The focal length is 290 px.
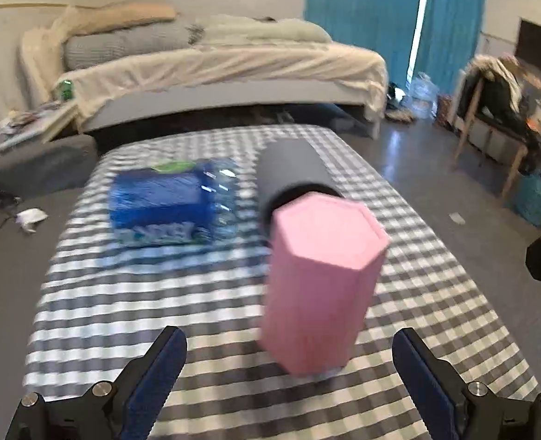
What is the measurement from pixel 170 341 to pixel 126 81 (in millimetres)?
1601

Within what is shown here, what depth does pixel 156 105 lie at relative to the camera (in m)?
1.364

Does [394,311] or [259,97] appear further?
[259,97]

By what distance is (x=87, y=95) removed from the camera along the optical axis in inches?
47.61

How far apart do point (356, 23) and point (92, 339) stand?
362.3 cm

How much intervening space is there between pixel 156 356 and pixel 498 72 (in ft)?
6.263

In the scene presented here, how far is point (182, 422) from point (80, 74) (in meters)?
1.703

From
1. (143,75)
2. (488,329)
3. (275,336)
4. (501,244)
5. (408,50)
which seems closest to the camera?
(275,336)

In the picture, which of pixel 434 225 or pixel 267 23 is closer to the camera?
pixel 434 225

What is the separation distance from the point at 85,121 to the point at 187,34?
2.472 ft

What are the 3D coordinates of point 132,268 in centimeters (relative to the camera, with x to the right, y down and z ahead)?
(-11.9, 3.9, 22.1)

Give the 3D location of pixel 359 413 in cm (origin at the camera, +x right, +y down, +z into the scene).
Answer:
(5.2, 11.4, 13.5)

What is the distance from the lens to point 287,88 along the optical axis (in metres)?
1.492

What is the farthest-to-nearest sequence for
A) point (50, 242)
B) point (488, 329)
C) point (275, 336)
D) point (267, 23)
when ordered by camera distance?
point (267, 23), point (50, 242), point (488, 329), point (275, 336)

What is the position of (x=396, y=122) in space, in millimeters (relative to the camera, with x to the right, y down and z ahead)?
(1087, -891, 2241)

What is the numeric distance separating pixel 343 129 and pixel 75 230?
6.305ft

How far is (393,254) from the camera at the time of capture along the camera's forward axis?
243 mm

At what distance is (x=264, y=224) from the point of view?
0.751 ft

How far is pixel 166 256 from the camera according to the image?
0.234m

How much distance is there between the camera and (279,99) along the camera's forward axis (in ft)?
5.003

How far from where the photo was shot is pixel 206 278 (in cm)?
21.7

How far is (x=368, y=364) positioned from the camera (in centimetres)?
16.1

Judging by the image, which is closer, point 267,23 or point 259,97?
point 259,97
